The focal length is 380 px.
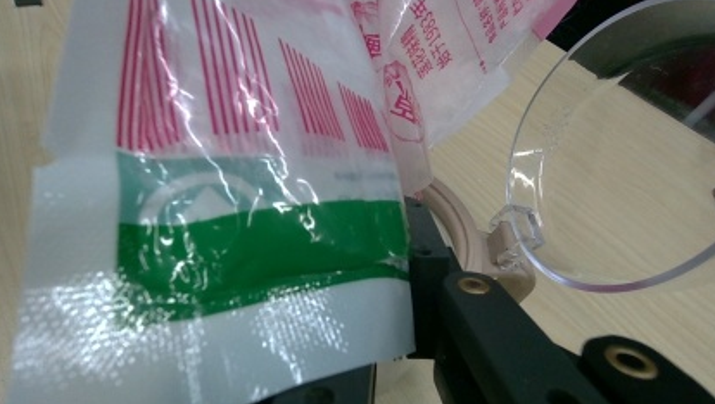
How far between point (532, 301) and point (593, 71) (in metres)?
0.160

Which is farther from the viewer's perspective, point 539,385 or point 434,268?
point 434,268

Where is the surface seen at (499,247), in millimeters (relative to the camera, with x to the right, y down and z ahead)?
(53, 17, 140)

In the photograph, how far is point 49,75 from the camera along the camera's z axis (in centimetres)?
30.0

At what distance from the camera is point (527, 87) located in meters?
0.408

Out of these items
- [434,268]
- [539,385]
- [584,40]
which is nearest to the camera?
[539,385]

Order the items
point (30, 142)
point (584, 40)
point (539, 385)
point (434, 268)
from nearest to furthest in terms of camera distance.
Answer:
point (539, 385), point (434, 268), point (584, 40), point (30, 142)

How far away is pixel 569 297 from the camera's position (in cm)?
24.4

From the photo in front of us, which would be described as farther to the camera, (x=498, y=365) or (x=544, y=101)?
(x=544, y=101)

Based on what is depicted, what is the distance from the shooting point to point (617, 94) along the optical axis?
4.99 inches

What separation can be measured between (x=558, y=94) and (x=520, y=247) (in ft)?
0.180

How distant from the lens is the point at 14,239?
21.0 centimetres

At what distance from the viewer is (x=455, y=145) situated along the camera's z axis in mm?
323

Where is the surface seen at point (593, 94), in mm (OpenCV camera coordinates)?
(81, -37, 128)

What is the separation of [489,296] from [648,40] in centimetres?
9.8

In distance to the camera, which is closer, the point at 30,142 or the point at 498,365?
the point at 498,365

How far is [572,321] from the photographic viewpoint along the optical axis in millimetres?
233

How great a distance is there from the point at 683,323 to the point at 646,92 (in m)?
0.207

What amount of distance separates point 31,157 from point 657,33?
13.10 inches

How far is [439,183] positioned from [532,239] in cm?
4.3

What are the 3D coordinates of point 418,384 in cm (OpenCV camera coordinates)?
(3.2, 9.5, 19.6)

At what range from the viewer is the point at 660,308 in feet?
0.824

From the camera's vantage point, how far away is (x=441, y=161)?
0.307 metres
